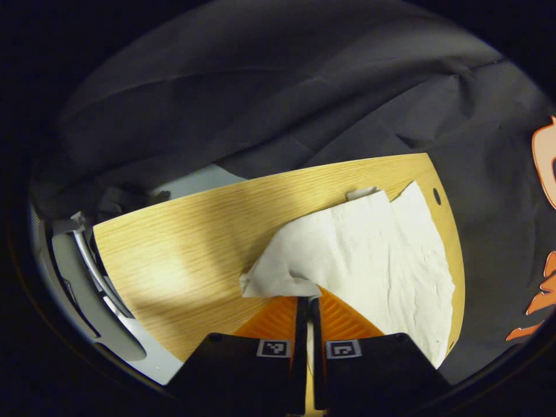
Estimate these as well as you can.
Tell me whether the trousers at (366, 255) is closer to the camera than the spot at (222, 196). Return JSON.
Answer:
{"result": false}
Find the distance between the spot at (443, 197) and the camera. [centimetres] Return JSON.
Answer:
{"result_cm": 41.2}
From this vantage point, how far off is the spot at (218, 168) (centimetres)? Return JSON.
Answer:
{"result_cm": 82.9}
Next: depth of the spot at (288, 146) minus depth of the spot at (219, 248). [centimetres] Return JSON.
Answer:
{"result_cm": 55.5}
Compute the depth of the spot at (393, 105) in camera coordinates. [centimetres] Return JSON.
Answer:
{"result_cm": 35.3}
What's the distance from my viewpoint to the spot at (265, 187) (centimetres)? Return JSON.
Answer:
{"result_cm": 13.9}
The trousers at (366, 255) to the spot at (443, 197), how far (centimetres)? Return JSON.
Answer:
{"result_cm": 50.5}
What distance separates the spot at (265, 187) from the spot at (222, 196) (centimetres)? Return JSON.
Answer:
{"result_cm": 3.4}
